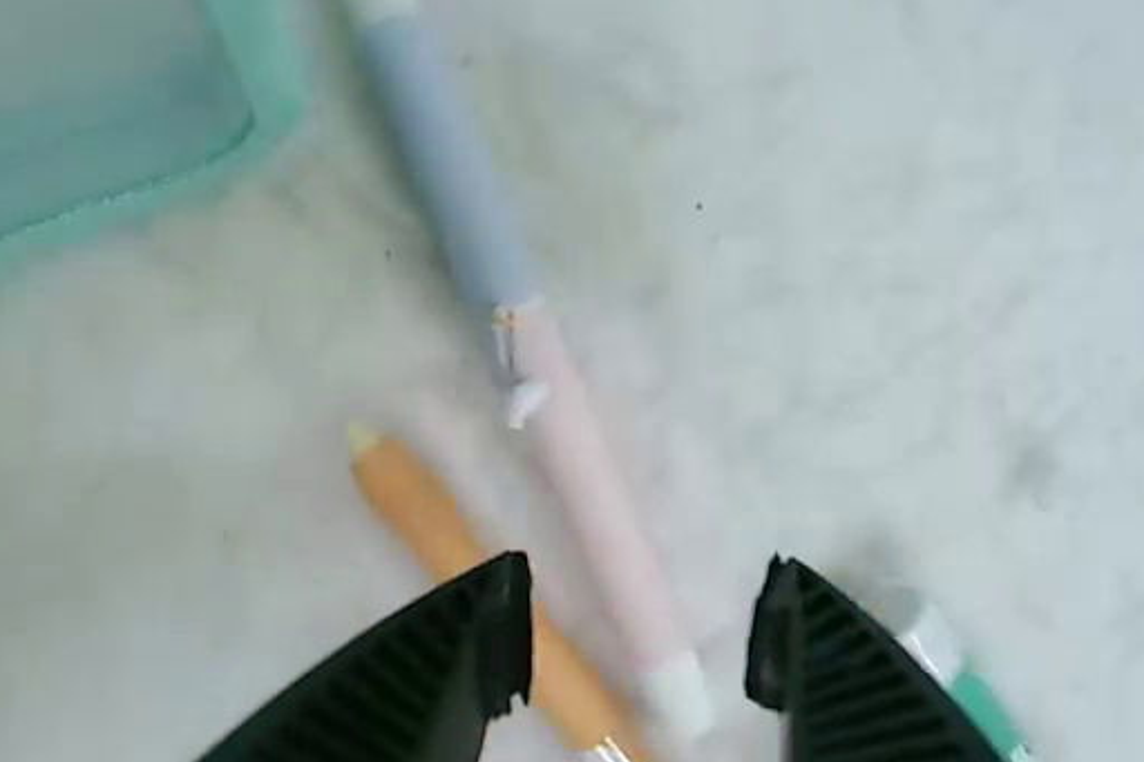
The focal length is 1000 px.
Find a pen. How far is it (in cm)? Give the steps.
Location: (441, 153)
Edge pixels: (489, 354), (555, 326)
Size in the image = √((555 - 489)² + (354 - 326)²) = 72 px
Real size ≈ 1.2 cm
Depth = focal length · real size / size in the image = 1000 · 1.2 / 72 = 16.7 cm
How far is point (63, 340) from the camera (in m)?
0.16
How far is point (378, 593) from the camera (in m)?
0.17
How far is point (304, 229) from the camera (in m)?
0.17
